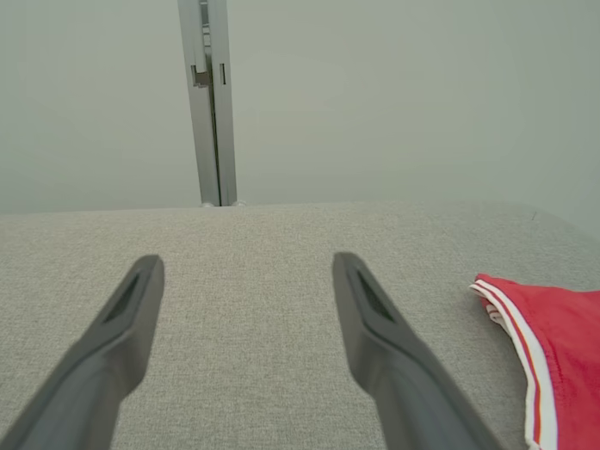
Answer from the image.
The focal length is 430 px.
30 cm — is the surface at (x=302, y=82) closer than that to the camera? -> no
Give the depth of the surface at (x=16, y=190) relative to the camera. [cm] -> around 78.9 cm
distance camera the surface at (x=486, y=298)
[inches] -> around 13.7 in
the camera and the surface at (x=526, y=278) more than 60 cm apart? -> no
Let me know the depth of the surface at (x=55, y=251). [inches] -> around 16.4 in
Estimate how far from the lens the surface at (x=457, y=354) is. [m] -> around 0.314 m
